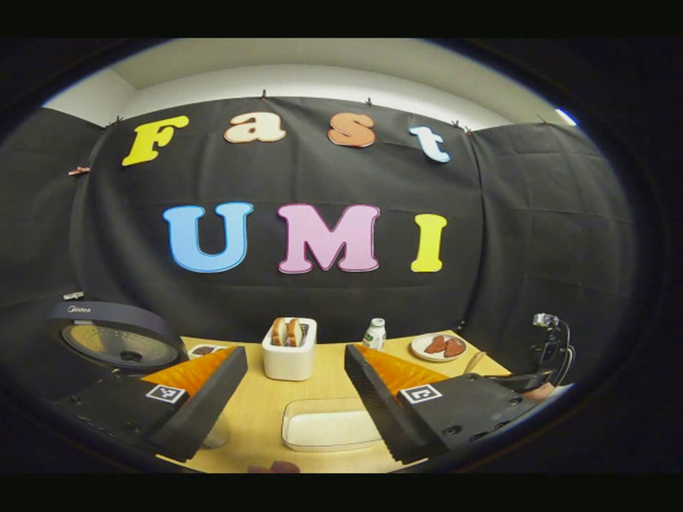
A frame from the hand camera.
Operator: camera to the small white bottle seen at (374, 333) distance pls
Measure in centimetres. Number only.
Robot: 61.7
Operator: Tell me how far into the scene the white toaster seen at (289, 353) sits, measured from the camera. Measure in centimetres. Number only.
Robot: 50.1
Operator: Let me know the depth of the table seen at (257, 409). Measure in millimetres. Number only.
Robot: 397
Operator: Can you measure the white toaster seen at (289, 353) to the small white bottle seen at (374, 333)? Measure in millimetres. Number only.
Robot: 252
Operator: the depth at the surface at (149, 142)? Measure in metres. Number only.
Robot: 0.543
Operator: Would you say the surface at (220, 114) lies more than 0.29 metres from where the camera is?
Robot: Yes
